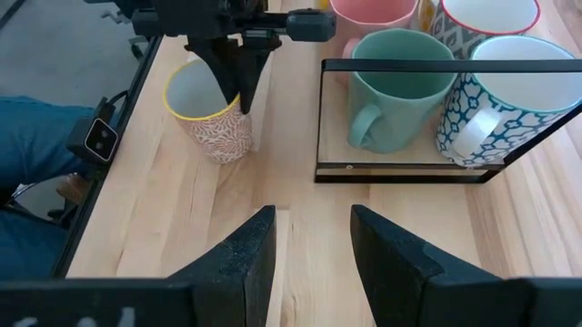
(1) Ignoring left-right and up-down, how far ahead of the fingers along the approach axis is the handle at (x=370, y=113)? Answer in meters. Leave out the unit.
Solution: 0.150
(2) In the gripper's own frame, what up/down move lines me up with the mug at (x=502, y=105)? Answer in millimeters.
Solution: up: 21
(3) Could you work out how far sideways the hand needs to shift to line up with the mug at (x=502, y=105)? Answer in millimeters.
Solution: right: 150
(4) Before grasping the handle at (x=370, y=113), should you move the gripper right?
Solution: Yes
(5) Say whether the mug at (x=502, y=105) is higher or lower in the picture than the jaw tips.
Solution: Higher
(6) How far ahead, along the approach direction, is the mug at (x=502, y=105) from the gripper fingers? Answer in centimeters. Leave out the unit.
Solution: 12.5
